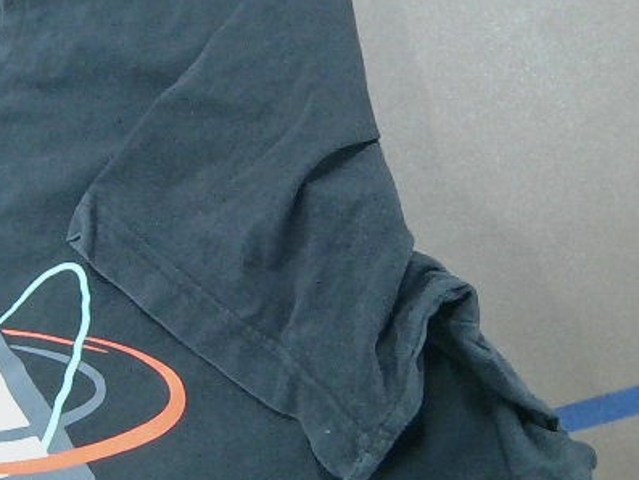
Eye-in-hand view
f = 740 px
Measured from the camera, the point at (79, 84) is 37.5 centimeters away.
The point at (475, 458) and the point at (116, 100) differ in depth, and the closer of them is the point at (475, 458).
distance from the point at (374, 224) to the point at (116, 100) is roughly 15.8 centimeters
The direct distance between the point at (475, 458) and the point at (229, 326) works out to 11.3 centimeters.
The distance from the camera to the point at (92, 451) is 32.3 centimeters.
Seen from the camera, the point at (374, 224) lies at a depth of 28.9 centimeters.
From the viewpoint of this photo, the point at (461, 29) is 33.7 centimeters away.
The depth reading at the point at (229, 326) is 31.7 centimeters.
